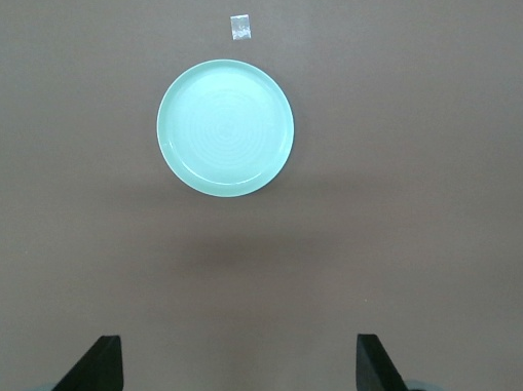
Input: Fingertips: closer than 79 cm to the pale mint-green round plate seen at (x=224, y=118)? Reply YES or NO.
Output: YES.
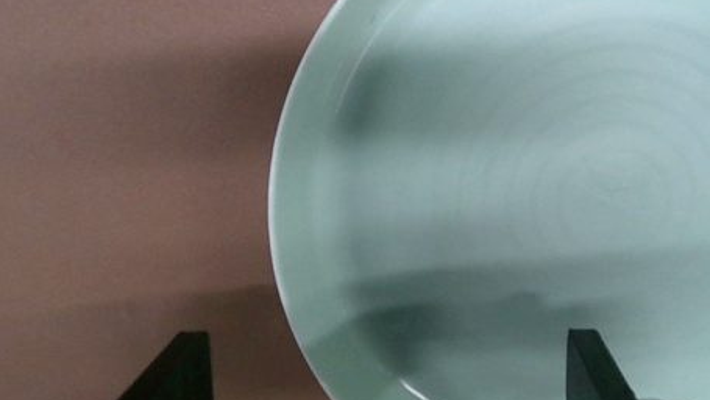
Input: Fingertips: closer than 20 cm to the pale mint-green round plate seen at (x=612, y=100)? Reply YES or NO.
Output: YES.
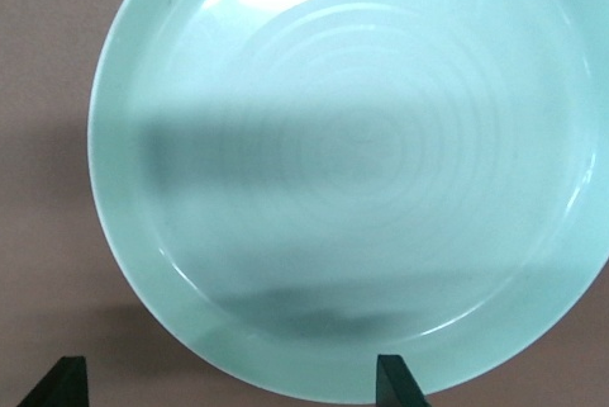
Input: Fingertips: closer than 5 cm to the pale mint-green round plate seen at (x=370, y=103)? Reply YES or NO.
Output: NO.
